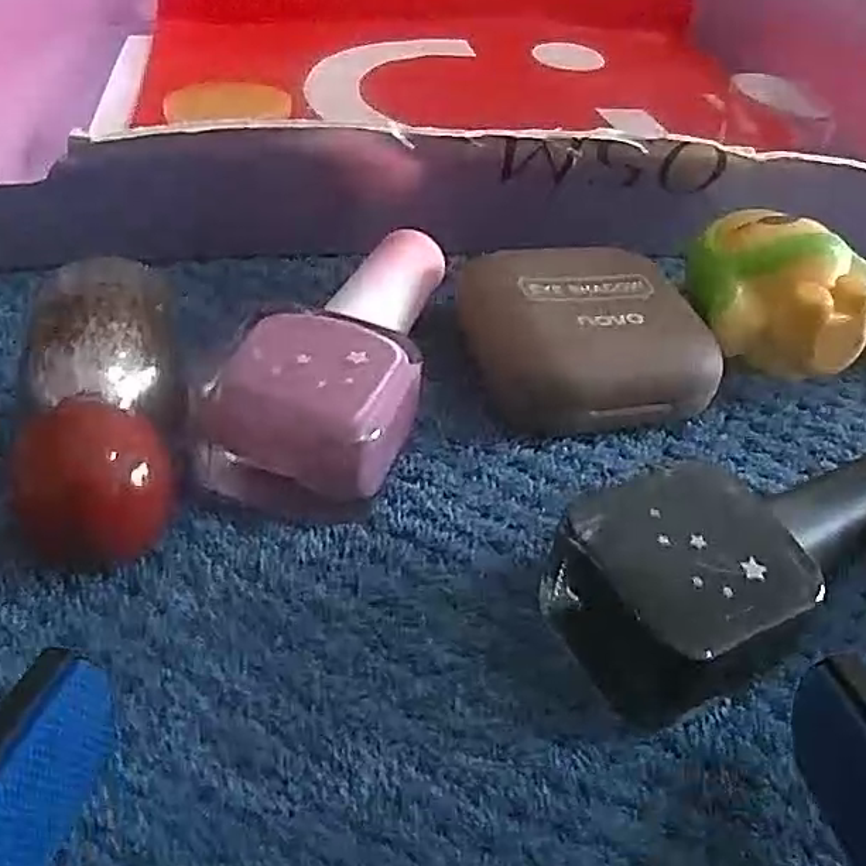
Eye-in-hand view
Pulling the brown compact toward the side edge of the photo it's farthest from: left or right?
Answer: Left
Suppose the wrist-camera picture is spun 180 degrees. Of the black nail polish bottle at (677, 584) or the brown compact, which ends up closer to the image's bottom?
Answer: The brown compact
If the hand sits mid-frame, which side of it, left or right, has more room to spare because of the brown compact?
Answer: Left
If this picture were projected onto a screen, which side would the black nail polish bottle at (677, 584) be on for the audience in front: left or right?
Answer: Right
